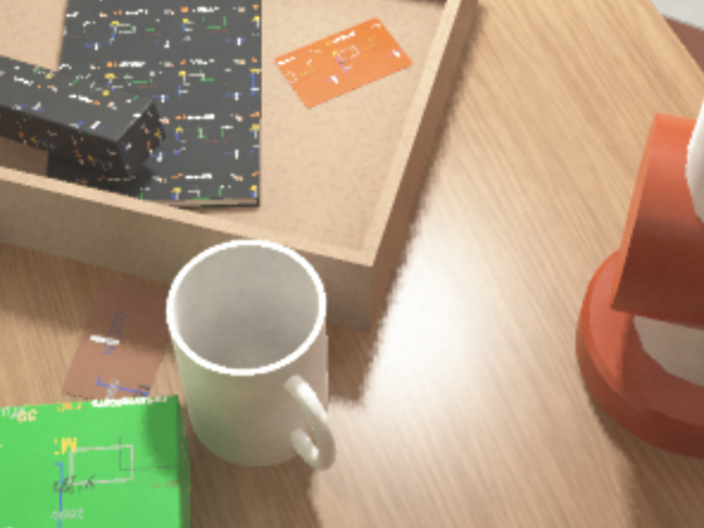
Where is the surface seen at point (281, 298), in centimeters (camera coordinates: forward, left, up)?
(74.7, 4.1, -2.0)

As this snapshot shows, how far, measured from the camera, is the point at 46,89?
0.841 metres

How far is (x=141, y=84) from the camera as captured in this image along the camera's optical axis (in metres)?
0.902

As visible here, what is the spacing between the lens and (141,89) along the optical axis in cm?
90.0

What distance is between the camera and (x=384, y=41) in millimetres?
937

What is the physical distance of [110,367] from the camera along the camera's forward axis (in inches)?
31.05

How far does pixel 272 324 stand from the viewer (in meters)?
0.776

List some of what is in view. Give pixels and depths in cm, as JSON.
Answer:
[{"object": "card", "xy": [343, 63], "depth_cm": 92.5}, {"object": "book", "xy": [189, 77], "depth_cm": 90.6}, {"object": "box", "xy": [70, 493], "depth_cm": 67.7}]

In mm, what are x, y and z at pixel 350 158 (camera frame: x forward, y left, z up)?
(878, 1, 72)

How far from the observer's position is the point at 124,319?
0.808 m

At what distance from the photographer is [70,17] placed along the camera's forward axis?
939 mm
